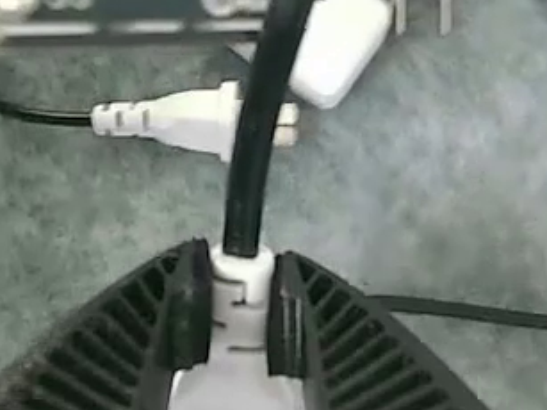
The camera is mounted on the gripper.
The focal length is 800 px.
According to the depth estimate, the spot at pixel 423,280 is 22.7 centimeters from the camera.
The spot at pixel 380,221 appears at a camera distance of 22.6 centimeters.
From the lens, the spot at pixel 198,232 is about 22.3 centimeters away.
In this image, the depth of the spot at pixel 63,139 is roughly 22.1 centimeters.
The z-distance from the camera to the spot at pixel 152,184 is 22.2 centimeters.
